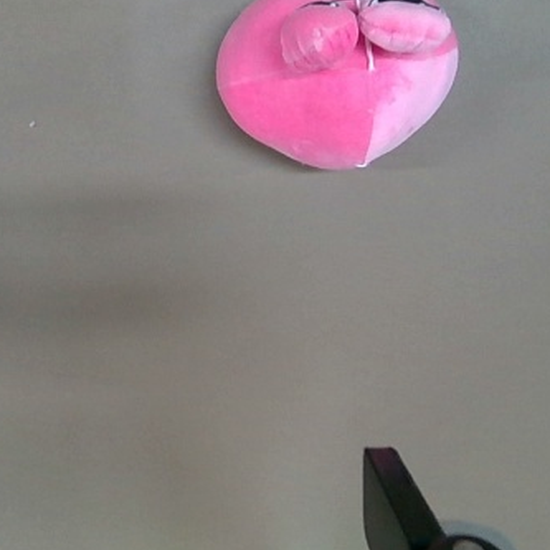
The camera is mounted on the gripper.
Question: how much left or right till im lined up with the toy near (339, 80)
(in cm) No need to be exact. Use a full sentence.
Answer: Compared with the fingertips, the toy near (339, 80) sits off to the side by 10 cm right.

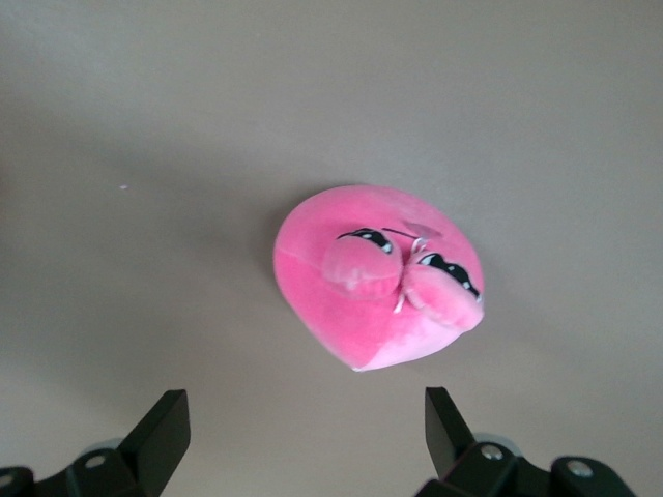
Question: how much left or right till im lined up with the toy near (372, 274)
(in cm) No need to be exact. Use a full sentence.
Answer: Compared with the fingertips, the toy near (372, 274) sits off to the side by 3 cm right.

